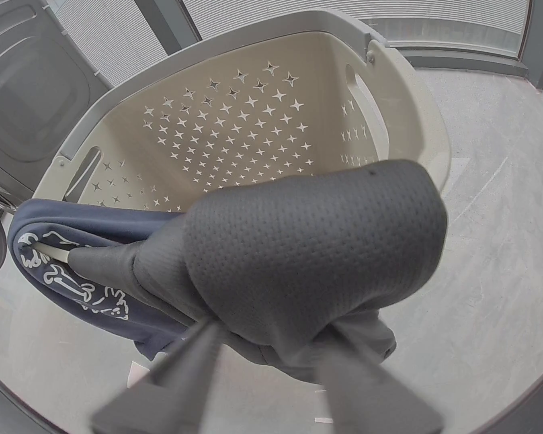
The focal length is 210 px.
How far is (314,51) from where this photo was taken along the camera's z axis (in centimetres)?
18.7

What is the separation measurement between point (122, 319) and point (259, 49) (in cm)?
36.4

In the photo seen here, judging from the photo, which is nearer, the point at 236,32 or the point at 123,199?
the point at 236,32

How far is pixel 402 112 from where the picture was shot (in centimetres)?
8.0

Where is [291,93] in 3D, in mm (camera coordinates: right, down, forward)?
(28, -163, 248)

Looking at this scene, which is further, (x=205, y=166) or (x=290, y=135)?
(x=205, y=166)

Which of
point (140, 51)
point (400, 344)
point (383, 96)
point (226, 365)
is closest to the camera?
point (383, 96)

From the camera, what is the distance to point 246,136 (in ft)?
1.06

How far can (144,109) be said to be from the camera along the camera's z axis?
269 mm

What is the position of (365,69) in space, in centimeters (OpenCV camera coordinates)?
(6.7, -10.2, 11.8)

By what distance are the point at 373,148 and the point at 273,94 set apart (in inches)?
6.88

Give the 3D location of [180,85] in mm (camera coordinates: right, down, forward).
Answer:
(-125, -181, 240)

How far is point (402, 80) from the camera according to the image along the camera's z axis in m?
0.07

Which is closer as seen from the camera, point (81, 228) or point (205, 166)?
point (81, 228)

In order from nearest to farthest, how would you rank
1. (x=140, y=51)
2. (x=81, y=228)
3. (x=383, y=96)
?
(x=383, y=96)
(x=81, y=228)
(x=140, y=51)

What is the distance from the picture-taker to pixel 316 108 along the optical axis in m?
0.26

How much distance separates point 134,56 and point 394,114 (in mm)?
1085

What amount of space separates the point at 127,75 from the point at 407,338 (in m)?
1.34

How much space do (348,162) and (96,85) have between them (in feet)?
2.18

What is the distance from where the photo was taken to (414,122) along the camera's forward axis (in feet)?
0.22

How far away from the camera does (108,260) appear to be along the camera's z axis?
0.11 m

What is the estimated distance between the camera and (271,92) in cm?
25.0

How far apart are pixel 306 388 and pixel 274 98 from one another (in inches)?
18.30
